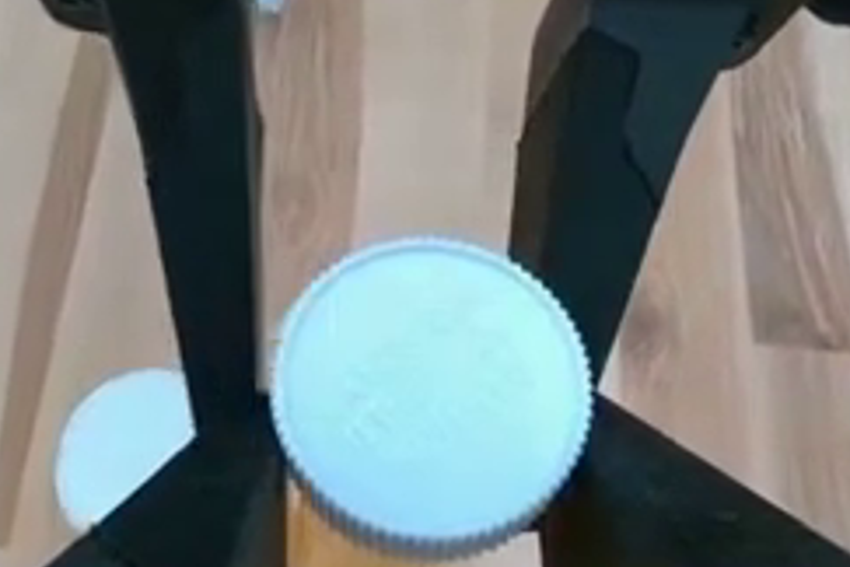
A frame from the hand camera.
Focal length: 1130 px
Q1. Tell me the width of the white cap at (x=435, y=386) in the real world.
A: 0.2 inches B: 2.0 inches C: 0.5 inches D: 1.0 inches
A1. D

